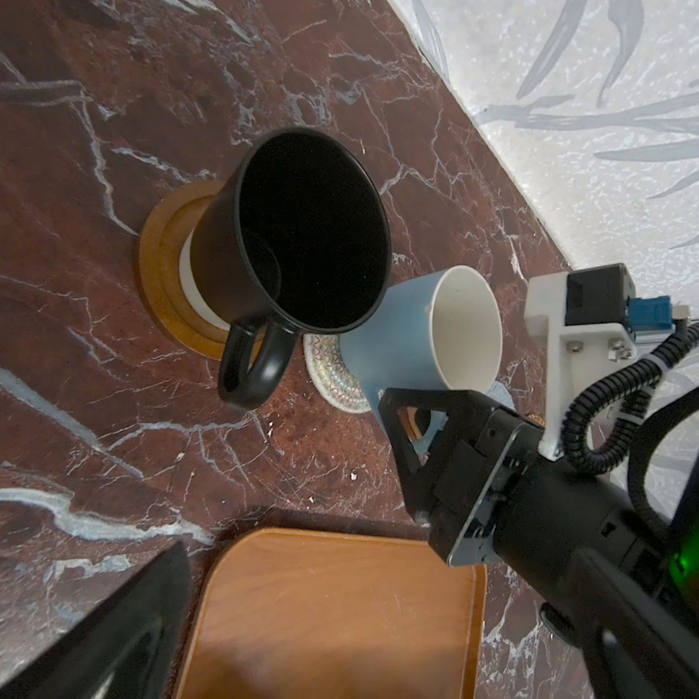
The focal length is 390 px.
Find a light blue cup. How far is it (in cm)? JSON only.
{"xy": [427, 343], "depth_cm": 23.2}
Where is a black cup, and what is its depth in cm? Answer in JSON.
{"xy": [291, 239], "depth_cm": 25.3}
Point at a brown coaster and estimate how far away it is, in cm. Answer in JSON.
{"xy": [175, 216], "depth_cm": 23.3}
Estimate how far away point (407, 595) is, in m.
0.354
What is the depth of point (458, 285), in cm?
27.7
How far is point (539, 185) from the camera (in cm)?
60.1
